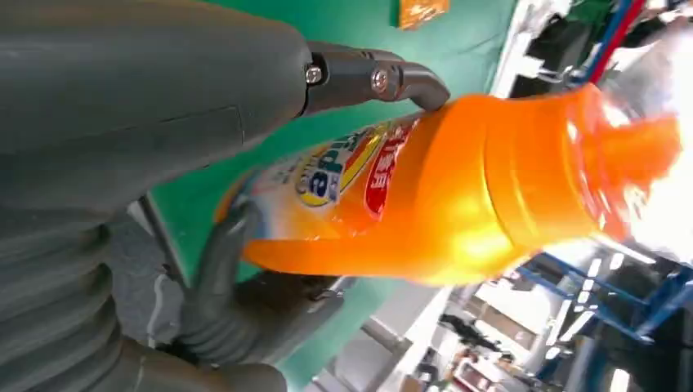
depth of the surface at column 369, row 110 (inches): 18.6
